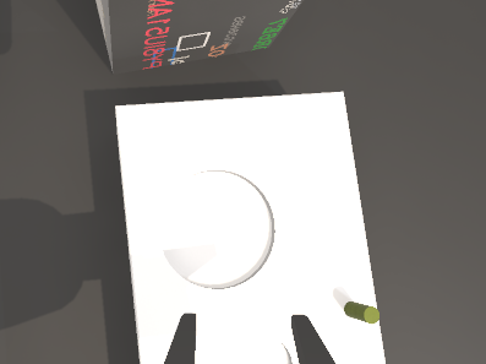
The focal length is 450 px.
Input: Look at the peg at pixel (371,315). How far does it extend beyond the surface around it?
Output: 1.5 centimetres
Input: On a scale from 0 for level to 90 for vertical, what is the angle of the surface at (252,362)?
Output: 0°
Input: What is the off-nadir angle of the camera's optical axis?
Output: 17°
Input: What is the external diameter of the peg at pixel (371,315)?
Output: 0.6 centimetres
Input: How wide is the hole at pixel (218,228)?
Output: 4.6 centimetres
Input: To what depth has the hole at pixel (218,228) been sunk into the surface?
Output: 0.4 centimetres
